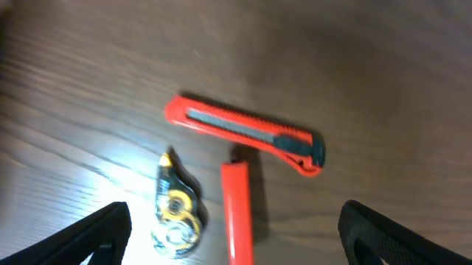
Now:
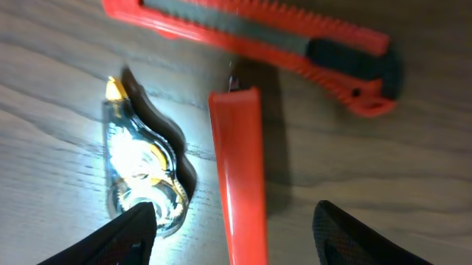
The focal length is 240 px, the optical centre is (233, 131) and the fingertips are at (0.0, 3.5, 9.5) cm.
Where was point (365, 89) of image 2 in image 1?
[305, 161]
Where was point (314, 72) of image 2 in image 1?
[277, 152]
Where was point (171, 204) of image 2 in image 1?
[192, 234]
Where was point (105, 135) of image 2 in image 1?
[157, 187]
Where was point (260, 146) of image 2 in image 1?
[248, 193]
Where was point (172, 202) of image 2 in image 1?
[192, 232]
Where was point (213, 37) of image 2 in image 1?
[224, 133]
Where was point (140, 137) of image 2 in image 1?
[177, 188]
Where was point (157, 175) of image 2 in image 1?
[184, 213]
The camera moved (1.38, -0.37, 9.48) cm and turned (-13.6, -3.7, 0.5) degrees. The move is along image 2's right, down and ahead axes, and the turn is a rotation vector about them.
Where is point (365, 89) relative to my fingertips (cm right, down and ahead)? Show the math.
In image 1: (305, 161)
Lens distortion: small
With the camera's turn undone = (305, 161) rotated by (13.6, 3.7, -0.5) degrees = (322, 103)
Shift in x = 322 - 365 = -43 px
Pixels from centre = 322 - 233 = 89 px
Depth = (focal length * move right - pixels from centre * move ahead) / shift = (240 * 1.38 - 89 * 9.48) / (-43) = (331.2 - 843.72) / (-43) = -512.52 / (-43) = 11.9 cm
Right of the camera = (x - centre x) * depth / focal length = (365 - 233) * 11.9 / 240 = 6.5 cm
Down from the camera = (y - centre y) * depth / focal length = (89 - 131) * 11.9 / 240 = -2.1 cm
From the fingertips = (right, down, depth) - fingertips = (6.5, -2.1, 11.9) - (0.0, 3.5, 9.5) = (6.5, -5.6, 2.4) cm
Is that point where the fingertips would close? no
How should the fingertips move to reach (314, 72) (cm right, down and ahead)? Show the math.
In image 1: (277, 152)
Lens distortion: small
With the camera's turn undone = (277, 152) rotated by (13.6, 3.7, -0.5) degrees = (294, 94)
Shift in y = 94 - 72 = 22 px
Pixels from centre = 94 - 131 = -37 px
Depth = (focal length * move down - pixels from centre * move ahead) / shift = (240 * (-0.37) - (-37) * 9.48) / 22 = (-88.8 - (-350.76)) / 22 = 261.96 / 22 = 11.9 cm
Right of the camera = (x - centre x) * depth / focal length = (314 - 233) * 11.9 / 240 = 4.0 cm
Down from the camera = (y - centre y) * depth / focal length = (72 - 131) * 11.9 / 240 = -2.9 cm
From the fingertips = (right, down, depth) - fingertips = (4.0, -2.9, 11.9) - (0.0, 3.5, 9.5) = (4.0, -6.4, 2.4) cm
Is that point where the fingertips would close? no
